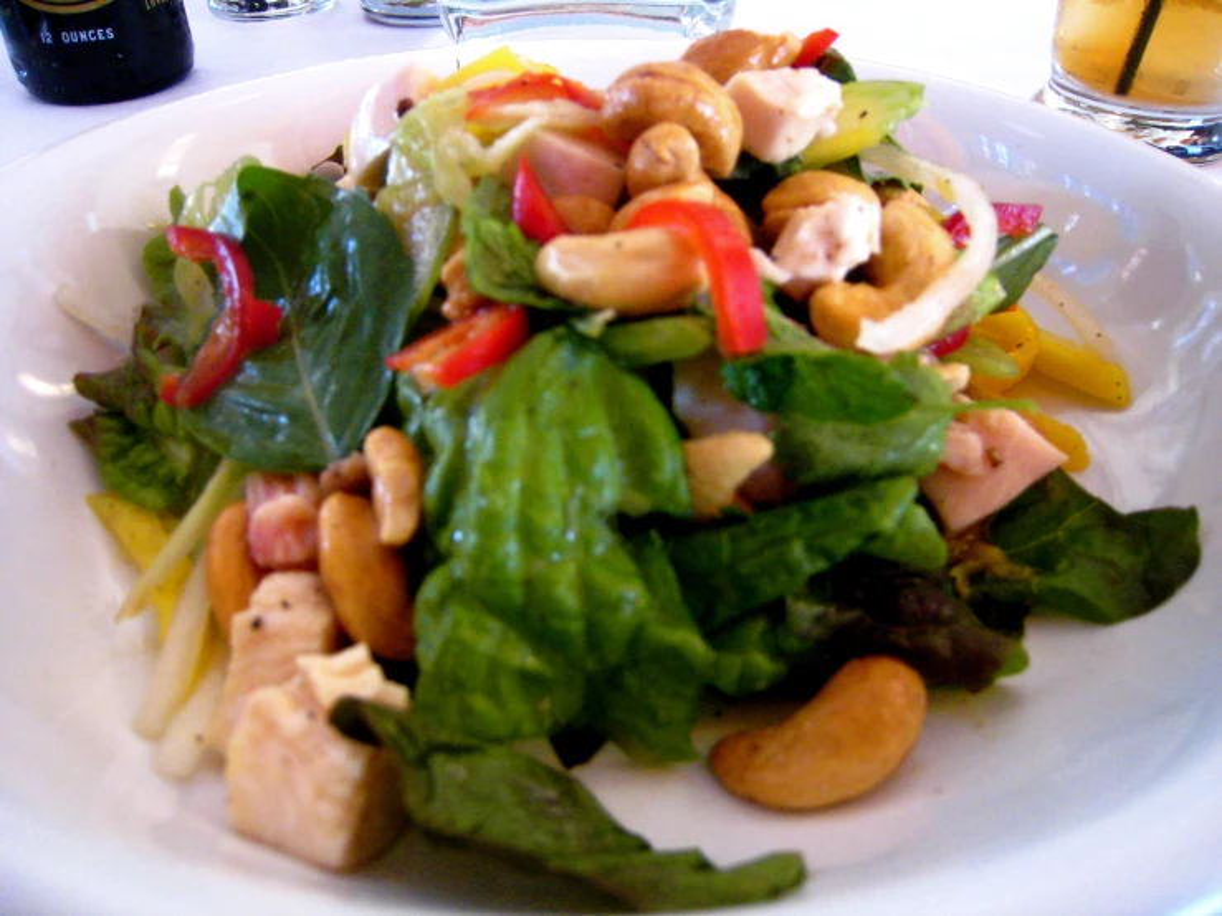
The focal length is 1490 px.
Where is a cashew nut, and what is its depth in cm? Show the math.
Location: (829, 739)
Opposite edges: (730, 791), (925, 690)
Span in the image = sqrt((925 - 730)**2 + (791 - 690)**2) = 220 px
True span ~ 2.5 cm
Distance from the camera = focal length * true span / span in the image = 1490 * 2.5 / 220 = 16.9 cm
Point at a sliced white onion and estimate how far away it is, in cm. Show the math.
Location: (954, 278)
Opposite edges: (913, 349), (949, 171)
Span in the image = sqrt((949 - 913)**2 + (349 - 171)**2) = 182 px
True span ~ 2.4 cm
Distance from the camera = focal length * true span / span in the image = 1490 * 2.4 / 182 = 19.6 cm
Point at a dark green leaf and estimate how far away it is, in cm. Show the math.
Location: (316, 326)
Opposite edges: (286, 468), (339, 190)
Span in the image = sqrt((339 - 286)**2 + (468 - 190)**2) = 283 px
True span ~ 3.9 cm
Distance from the camera = focal length * true span / span in the image = 1490 * 3.9 / 283 = 20.5 cm
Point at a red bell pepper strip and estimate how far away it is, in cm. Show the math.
Location: (227, 326)
Opposite edges: (207, 399), (229, 237)
Span in the image = sqrt((229 - 207)**2 + (399 - 237)**2) = 163 px
True span ~ 2.3 cm
Distance from the camera = focal length * true span / span in the image = 1490 * 2.3 / 163 = 21.0 cm
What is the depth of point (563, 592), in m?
0.165
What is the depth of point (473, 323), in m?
0.188
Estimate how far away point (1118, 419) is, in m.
0.230
